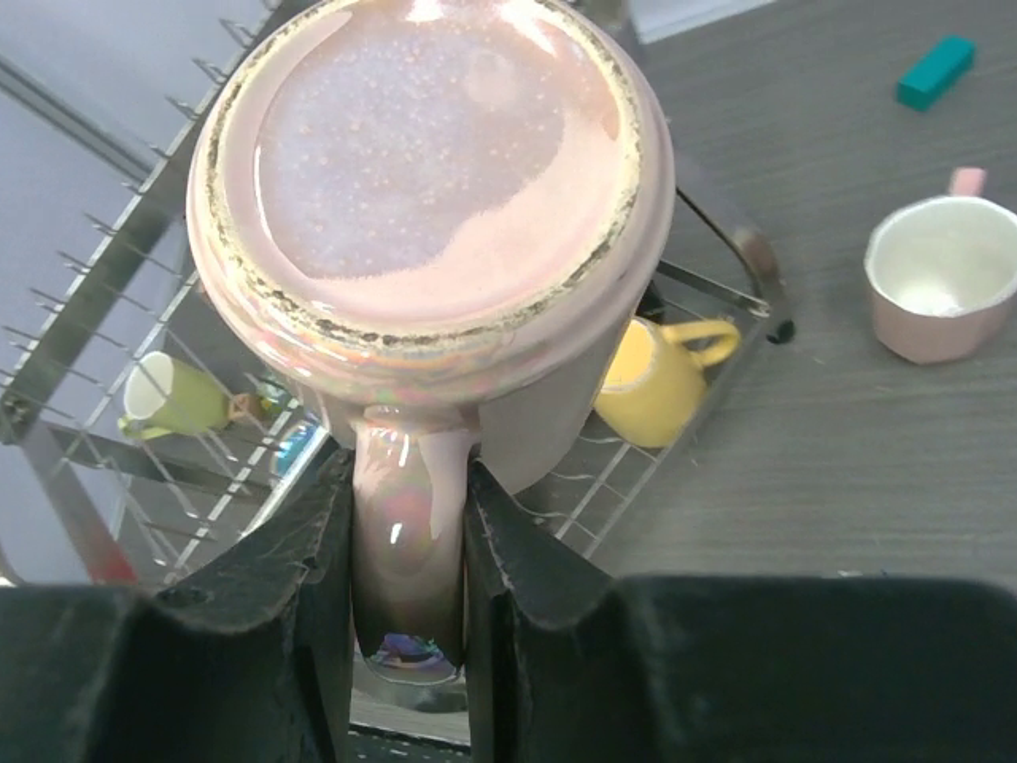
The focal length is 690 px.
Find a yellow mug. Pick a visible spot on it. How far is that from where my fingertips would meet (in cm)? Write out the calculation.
Where the fingertips would meet: at (408, 473), depth ≈ 14.9 cm
Yellow mug: at (652, 390), depth ≈ 46.3 cm
Ahead = object depth - fingertip depth = 46.3 - 14.9 = 31.4 cm
Right of the fingertips ≈ 15.8 cm
Down from the fingertips ≈ -1.8 cm
Total distance = √(ahead² + right² + down²) = √(31.4² + 15.8² + (-1.8)²) = 35.2 cm
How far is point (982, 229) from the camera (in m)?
0.42
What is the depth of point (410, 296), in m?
0.11
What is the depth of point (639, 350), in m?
0.46
